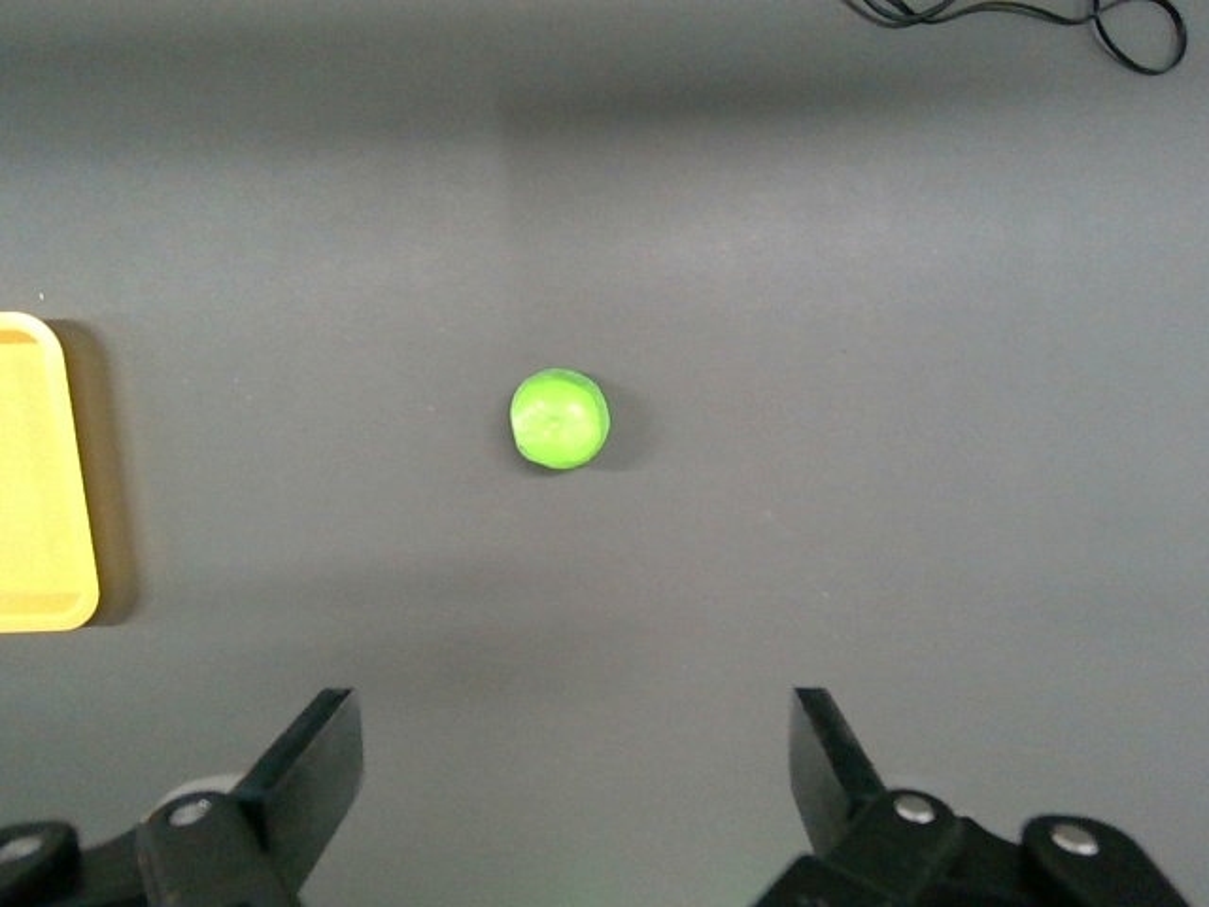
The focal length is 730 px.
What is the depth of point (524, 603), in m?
0.622
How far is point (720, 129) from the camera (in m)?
0.560
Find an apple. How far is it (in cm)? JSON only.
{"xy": [560, 416], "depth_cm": 53.4}
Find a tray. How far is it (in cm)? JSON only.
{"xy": [36, 475], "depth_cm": 61.7}
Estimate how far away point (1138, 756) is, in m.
0.627
